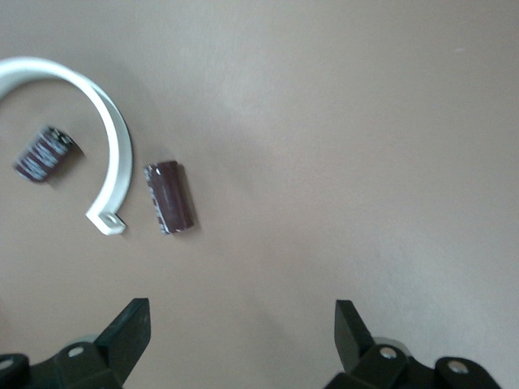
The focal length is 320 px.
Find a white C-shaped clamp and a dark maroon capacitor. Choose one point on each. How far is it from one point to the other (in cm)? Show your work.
White C-shaped clamp: at (113, 146), depth: about 27.0 cm
Dark maroon capacitor: at (170, 197), depth: about 27.2 cm
Offset in the image plane: about 6.6 cm
Depth offset = 27.2 - 27.0 = 0.2 cm
Straight-line distance = sqrt(offset in the image plane^2 + depth offset^2) = sqrt(6.6^2 + 0.2^2) = 6.6 cm
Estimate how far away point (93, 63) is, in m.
0.290
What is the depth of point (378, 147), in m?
0.276
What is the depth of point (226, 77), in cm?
28.1
